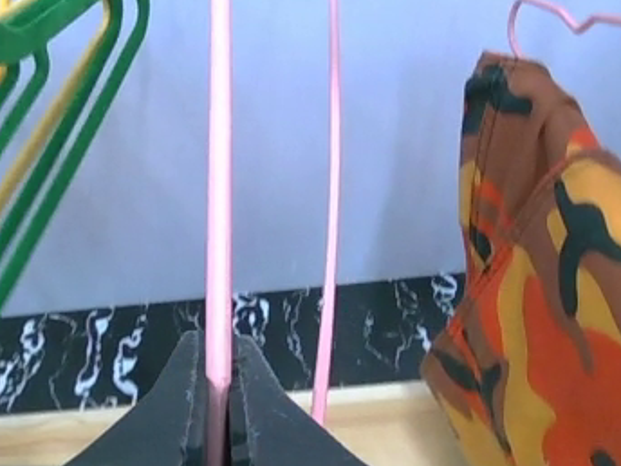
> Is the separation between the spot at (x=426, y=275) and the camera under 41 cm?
no
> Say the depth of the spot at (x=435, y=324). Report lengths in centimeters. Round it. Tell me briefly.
Measured from the camera, the spot at (x=435, y=324) is 75 cm away.
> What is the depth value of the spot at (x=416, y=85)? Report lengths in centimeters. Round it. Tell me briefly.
The spot at (x=416, y=85) appears at a camera distance of 61 cm.
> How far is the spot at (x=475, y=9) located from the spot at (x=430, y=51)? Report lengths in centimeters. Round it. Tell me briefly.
distance from the spot at (x=475, y=9) to the spot at (x=430, y=51) is roughly 5 cm
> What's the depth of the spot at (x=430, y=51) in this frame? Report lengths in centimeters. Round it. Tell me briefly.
The spot at (x=430, y=51) has a depth from the camera of 58 cm.
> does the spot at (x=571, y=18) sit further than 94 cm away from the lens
no
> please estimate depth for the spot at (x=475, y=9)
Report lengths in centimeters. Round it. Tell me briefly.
From where the picture was taken, the spot at (x=475, y=9) is about 56 cm away.
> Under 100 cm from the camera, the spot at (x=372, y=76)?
yes
